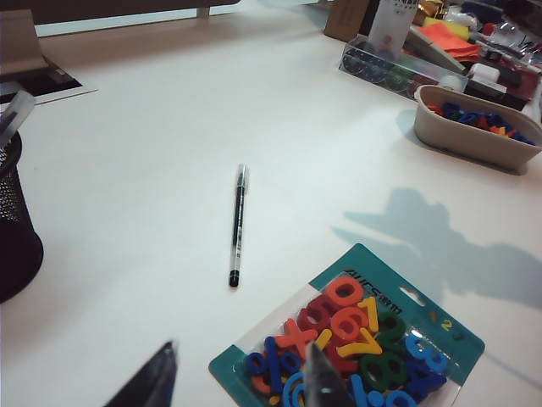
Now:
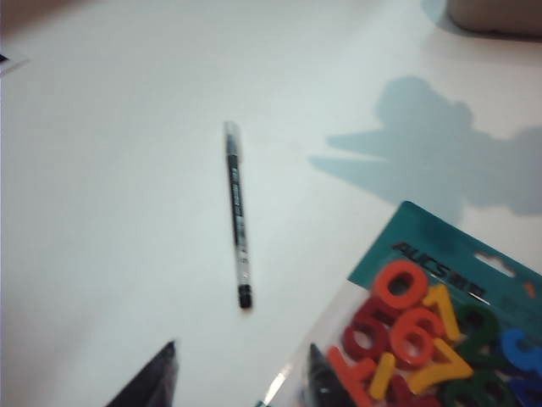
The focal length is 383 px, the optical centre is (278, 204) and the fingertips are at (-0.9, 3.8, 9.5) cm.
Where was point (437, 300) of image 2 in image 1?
[367, 305]
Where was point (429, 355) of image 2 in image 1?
[355, 336]
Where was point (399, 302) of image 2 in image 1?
[341, 301]
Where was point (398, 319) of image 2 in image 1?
[339, 311]
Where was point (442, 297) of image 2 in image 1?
[371, 304]
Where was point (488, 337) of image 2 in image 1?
[397, 334]
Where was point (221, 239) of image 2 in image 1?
[222, 239]
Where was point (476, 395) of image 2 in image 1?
[382, 366]
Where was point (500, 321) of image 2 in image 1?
[407, 328]
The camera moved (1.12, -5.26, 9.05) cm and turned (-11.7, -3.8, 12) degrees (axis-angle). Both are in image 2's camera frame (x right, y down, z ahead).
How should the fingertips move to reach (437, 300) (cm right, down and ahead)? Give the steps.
Same point in image 1: (367, 305)
Lens distortion: small
Without the rotation = (367, 305) rotated by (11.7, 3.8, -12) degrees = (402, 203)
Shift in y = 203 − 300 = -97 px
Pixels from centre = 203 − 204 = -1 px
Depth = (focal length × move down − pixels from centre × move ahead) / shift = (383 × (-5.26) − (-1) × 9.05) / (-97) = (-2014.58 − (-9.05)) / (-97) = -2005.53 / (-97) = 20.7 cm
Right of the camera = (x − centre x) × depth / focal length = (437 − 278) × 20.7 / 383 = 8.6 cm
Down from the camera = (y − centre y) × depth / focal length = (300 − 204) × 20.7 / 383 = 5.2 cm
From the fingertips = (right, down, depth) − fingertips = (8.6, 5.2, 20.7) − (-0.9, 3.8, 9.5) = (9.5, 1.4, 11.2) cm
If I closed now, would that point be between the fingertips? no
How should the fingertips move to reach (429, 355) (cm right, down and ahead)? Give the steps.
Same point in image 1: (355, 336)
Lens distortion: small
Without the rotation = (355, 336) rotated by (11.7, 3.8, -12) degrees = (395, 235)
Shift in y = 235 − 355 = -120 px
Pixels from centre = 235 − 204 = 31 px
Depth = (focal length × move down − pixels from centre × move ahead) / shift = (383 × (-5.26) − 31 × 9.05) / (-120) = (-2014.58 − 280.55) / (-120) = -2295.13 / (-120) = 19.1 cm
Right of the camera = (x − centre x) × depth / focal length = (429 − 278) × 19.1 / 383 = 7.5 cm
Down from the camera = (y − centre y) × depth / focal length = (355 − 204) × 19.1 / 383 = 7.5 cm
From the fingertips = (right, down, depth) − fingertips = (7.5, 7.5, 19.1) − (-0.9, 3.8, 9.5) = (8.4, 3.7, 9.6) cm
If I closed now, would that point be between the fingertips? no
